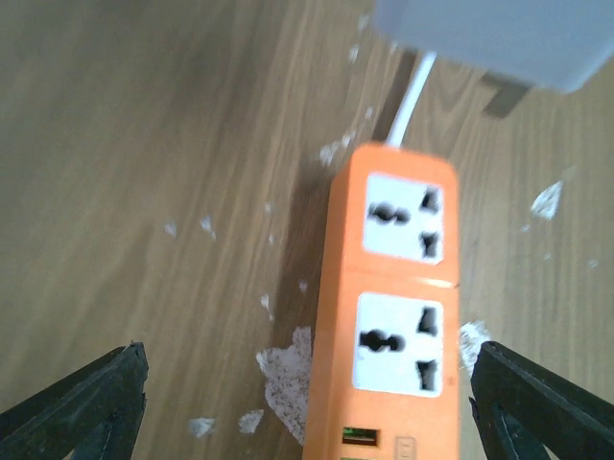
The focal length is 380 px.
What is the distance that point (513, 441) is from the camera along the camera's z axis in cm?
8.0

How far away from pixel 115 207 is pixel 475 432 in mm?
185

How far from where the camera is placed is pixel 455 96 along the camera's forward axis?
21.6 centimetres

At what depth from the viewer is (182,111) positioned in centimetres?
18.1

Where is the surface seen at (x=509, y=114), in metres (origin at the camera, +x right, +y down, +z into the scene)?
(0.121, -0.071, 0.220)

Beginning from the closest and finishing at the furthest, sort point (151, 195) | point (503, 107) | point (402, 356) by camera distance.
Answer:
point (402, 356) < point (151, 195) < point (503, 107)

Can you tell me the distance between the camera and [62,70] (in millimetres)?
175

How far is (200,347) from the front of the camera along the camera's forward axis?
6.00 inches

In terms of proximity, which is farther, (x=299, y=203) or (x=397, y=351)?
(x=299, y=203)

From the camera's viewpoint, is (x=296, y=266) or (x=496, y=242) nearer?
(x=296, y=266)

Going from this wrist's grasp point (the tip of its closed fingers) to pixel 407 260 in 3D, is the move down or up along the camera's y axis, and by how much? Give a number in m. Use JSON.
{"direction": "up", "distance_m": 0.024}

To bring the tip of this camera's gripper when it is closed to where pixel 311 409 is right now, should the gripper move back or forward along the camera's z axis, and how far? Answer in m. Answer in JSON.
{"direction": "forward", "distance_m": 0.050}

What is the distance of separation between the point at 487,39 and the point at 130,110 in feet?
0.51

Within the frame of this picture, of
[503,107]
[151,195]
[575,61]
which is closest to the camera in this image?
[575,61]

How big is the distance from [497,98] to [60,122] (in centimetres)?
23.3

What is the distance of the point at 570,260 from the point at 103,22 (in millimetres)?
271

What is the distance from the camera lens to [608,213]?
0.21 metres

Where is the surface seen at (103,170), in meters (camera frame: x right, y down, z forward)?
(-0.090, -0.028, 0.165)

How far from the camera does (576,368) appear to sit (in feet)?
0.59

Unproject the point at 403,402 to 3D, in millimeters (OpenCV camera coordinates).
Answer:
(34, 59, 131)

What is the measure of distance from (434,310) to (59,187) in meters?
0.16

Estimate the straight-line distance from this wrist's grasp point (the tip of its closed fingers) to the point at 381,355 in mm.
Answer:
48

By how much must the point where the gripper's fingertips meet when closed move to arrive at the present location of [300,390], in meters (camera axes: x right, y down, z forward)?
(-0.003, 0.030, 0.060)

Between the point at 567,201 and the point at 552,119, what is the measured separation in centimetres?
5.4

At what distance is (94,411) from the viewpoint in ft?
0.24

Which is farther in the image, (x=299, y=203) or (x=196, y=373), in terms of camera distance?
(x=299, y=203)

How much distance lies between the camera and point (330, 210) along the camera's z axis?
0.567ft
